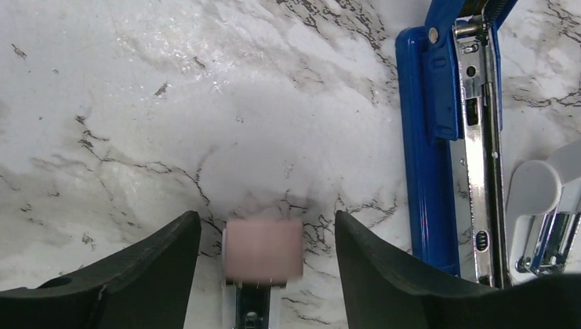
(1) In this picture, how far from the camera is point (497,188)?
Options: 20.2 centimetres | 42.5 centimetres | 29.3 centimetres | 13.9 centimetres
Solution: 13.9 centimetres
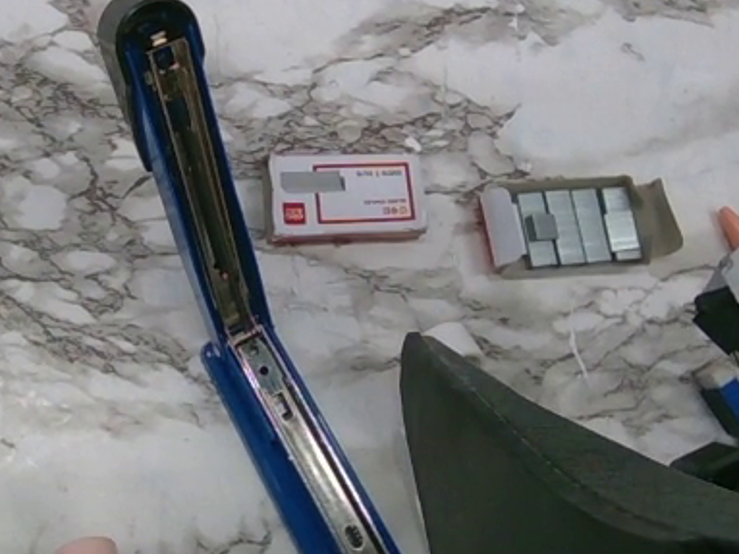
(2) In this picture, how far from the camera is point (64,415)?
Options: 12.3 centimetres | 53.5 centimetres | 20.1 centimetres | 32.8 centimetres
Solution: 32.8 centimetres
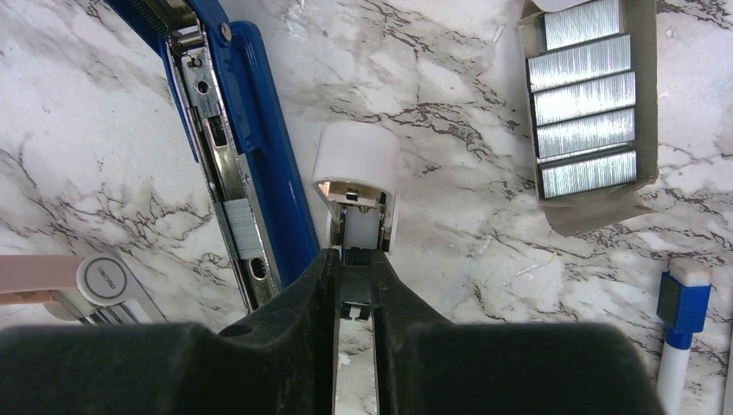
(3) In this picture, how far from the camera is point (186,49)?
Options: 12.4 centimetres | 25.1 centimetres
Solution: 12.4 centimetres
